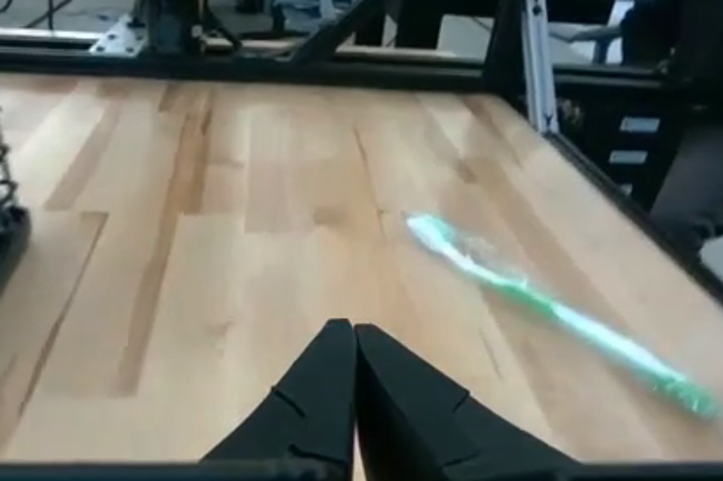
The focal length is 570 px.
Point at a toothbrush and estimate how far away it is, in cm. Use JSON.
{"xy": [433, 231], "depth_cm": 36.6}
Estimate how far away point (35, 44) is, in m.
0.621
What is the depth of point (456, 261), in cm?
34.4
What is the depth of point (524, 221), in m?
0.395
